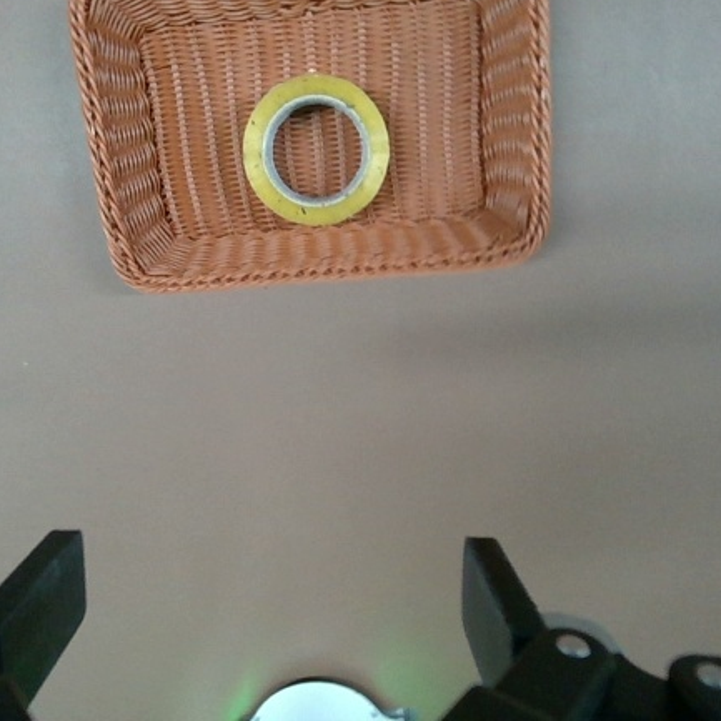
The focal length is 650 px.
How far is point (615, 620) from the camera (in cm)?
64.5
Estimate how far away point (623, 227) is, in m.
0.551
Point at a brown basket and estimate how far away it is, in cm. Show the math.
Pixel: (422, 14)
Endpoints: (87, 124), (548, 89)
Apparent span = √((548 − 87)² + (124 − 89)²) = 462 px
Actual span ≈ 34.3 cm
Depth = focal length × actual span ÷ apparent span = 650 × 34.3 ÷ 462 = 48.3 cm
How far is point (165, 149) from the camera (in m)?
0.542
